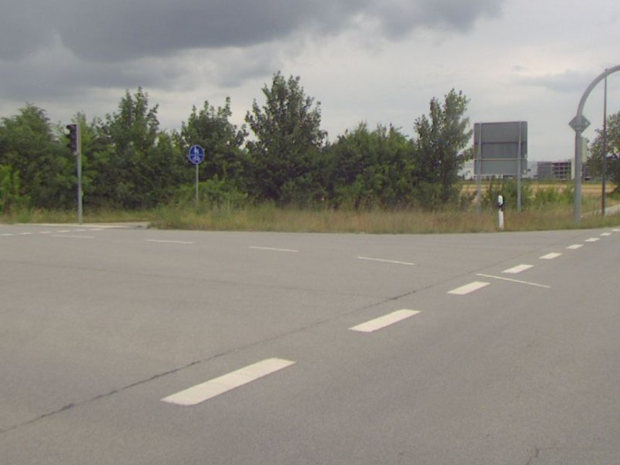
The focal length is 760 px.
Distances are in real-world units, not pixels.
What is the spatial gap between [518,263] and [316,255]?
12.1ft

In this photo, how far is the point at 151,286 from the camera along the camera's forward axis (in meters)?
10.0

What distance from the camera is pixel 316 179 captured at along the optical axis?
118ft

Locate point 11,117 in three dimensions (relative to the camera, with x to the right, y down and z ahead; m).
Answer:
(-12.25, -4.57, 31.02)

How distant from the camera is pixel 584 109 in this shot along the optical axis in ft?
92.2

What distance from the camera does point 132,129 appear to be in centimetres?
3297

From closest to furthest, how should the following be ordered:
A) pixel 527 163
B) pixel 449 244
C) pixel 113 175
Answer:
pixel 449 244
pixel 527 163
pixel 113 175

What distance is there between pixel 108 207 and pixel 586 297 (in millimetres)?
24320

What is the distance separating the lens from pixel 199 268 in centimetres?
1212

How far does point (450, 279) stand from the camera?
36.6 feet

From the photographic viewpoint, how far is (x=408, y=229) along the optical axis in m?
22.8

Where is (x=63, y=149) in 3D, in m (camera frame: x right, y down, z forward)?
(-10.09, -3.28, 30.99)

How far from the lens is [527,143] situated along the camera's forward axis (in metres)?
29.5

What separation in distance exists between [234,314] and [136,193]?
24757 millimetres

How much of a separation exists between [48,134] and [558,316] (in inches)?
1082

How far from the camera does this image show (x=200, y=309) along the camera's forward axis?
8.31 metres

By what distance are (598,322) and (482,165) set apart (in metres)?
22.8

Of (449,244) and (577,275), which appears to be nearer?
(577,275)

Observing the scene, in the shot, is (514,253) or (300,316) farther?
(514,253)

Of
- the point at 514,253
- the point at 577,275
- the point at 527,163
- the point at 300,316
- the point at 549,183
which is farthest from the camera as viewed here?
the point at 549,183

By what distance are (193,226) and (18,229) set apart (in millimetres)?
4936

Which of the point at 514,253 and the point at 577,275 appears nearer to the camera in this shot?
the point at 577,275

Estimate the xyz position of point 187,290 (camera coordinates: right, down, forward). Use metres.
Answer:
(-1.53, 0.70, 9.59)
